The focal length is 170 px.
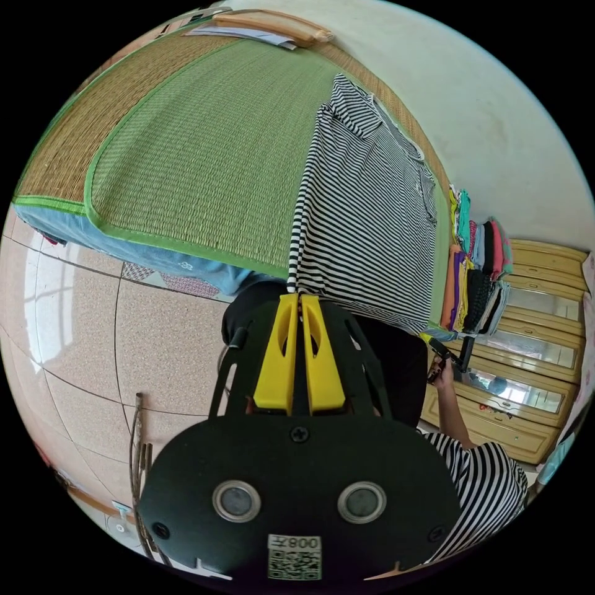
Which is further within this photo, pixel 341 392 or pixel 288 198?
pixel 288 198

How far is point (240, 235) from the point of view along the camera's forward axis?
18.7cm

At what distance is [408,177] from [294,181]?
1.405ft

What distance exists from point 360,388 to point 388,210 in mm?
410

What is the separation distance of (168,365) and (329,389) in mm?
804

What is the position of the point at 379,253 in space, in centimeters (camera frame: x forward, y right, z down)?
(32.6, 16.0, -10.2)

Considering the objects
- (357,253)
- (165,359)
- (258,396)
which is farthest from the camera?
(165,359)

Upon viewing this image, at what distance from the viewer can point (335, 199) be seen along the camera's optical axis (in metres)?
0.25

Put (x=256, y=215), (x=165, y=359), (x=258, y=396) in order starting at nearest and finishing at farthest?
(x=258, y=396)
(x=256, y=215)
(x=165, y=359)

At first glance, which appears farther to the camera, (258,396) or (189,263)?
(189,263)

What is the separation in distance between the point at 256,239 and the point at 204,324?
0.58 meters

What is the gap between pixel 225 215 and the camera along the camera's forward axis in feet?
0.57

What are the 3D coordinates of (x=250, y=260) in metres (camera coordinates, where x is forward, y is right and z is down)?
(0.196, -0.059, -0.050)

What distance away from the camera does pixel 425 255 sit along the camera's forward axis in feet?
1.56

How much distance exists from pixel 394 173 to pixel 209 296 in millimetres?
746

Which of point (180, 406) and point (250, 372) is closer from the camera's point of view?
point (250, 372)

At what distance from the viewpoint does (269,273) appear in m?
0.21

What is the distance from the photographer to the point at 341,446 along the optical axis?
43mm

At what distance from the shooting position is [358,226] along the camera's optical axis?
0.933 ft

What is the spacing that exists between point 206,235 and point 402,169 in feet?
1.79

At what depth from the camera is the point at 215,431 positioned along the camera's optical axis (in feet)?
0.15

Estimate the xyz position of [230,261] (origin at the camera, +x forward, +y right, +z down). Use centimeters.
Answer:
(18.4, -7.9, -4.7)

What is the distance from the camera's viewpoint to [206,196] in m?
0.16
